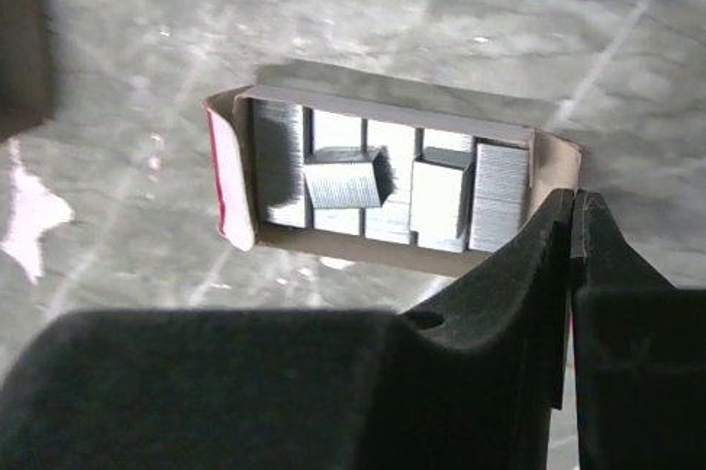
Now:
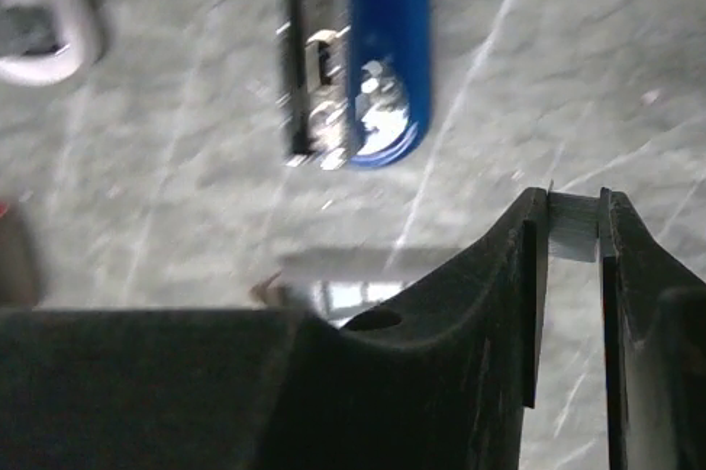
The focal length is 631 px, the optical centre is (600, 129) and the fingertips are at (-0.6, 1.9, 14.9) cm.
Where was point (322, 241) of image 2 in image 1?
[462, 87]
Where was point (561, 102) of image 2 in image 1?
out of view
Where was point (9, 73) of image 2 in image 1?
out of view
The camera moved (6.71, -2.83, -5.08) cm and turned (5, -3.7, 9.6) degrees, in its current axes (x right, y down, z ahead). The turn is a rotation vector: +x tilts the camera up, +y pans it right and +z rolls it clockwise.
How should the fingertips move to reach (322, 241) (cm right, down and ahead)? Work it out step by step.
Match in image 1: (462, 87)
Lens distortion: small
With the camera's turn undone = (462, 87) rotated by (-5, 3.7, -9.6) degrees = (504, 162)
Parallax in x = 504 - 322 = 182 px
Pixels from centre = 504 - 600 = -96 px
Depth = (focal length * move right - pixels from centre * move ahead) / parallax = (631 * 6.71 - (-96) * (-5.08)) / 182 = (4234.01 - 487.68) / 182 = 3746.33 / 182 = 20.6 cm
Right of the camera = (x - centre x) * depth / focal length = (322 - 600) * 20.6 / 631 = -9.1 cm
Down from the camera = (y - centre y) * depth / focal length = (241 - 129) * 20.6 / 631 = 3.7 cm
From the fingertips = (right, down, depth) - fingertips = (-9.1, 3.7, 20.6) - (-0.6, 1.9, 14.9) = (-8.5, 1.8, 5.7) cm
Would closing now pinch that exact spot? no
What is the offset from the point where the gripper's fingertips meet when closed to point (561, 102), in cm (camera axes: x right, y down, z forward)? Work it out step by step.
Match in image 1: out of view, so can't triangulate
Depth by eye ~ 18.6 cm
Right of the camera = (x - centre x) * depth / focal length = (561 - 600) * 18.6 / 631 = -1.1 cm
Down from the camera = (y - centre y) * depth / focal length = (102 - 129) * 18.6 / 631 = -0.8 cm
From the fingertips = (right, down, depth) - fingertips = (-1.1, -0.8, 18.6) - (-0.6, 1.9, 14.9) = (-0.5, -2.7, 3.7) cm
Would closing now pinch that exact spot? no
